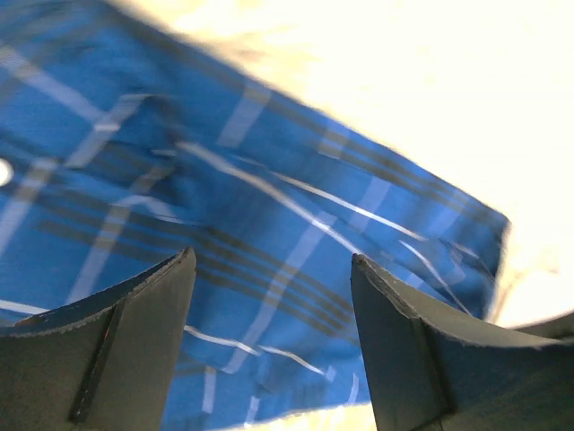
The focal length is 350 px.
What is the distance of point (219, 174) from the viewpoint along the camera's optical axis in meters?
0.204

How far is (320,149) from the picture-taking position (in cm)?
22.6

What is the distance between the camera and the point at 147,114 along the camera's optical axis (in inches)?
6.91

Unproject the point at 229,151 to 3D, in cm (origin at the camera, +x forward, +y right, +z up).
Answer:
(20.3, -3.3, 3.8)

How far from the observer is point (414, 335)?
0.076m

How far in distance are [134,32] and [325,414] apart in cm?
37.6

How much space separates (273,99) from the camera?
195 mm

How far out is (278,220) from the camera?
233 mm

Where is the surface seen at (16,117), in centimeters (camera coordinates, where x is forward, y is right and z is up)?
(15.3, -11.9, 4.4)

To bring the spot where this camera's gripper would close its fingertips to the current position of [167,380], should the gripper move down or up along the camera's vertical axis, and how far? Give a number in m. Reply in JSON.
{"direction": "down", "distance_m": 0.037}

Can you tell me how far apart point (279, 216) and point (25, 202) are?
0.136m

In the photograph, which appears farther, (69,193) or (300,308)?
(300,308)

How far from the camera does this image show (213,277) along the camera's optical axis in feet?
0.723

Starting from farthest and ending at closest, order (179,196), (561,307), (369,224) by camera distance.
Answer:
(561,307) > (369,224) > (179,196)

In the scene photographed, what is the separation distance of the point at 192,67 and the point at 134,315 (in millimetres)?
125

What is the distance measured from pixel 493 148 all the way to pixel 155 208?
0.373m

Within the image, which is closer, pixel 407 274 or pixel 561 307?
pixel 407 274

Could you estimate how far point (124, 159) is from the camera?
17.7 cm

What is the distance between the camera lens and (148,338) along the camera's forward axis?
101 mm

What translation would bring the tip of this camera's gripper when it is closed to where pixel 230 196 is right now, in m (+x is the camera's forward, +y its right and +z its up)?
(0.061, -0.027, 0.031)

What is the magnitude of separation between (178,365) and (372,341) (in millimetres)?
165

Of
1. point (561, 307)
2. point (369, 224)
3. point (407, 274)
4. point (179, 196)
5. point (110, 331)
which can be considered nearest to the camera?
point (110, 331)

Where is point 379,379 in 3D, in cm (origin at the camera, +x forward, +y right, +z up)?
(10.3, 2.8, -4.8)

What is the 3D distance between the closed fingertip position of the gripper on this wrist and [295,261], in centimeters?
10.3

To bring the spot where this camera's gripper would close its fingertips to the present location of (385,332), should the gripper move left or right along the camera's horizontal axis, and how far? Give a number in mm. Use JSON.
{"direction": "right", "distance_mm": 34}

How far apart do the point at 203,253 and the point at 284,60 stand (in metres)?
0.132

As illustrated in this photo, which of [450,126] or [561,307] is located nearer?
[450,126]
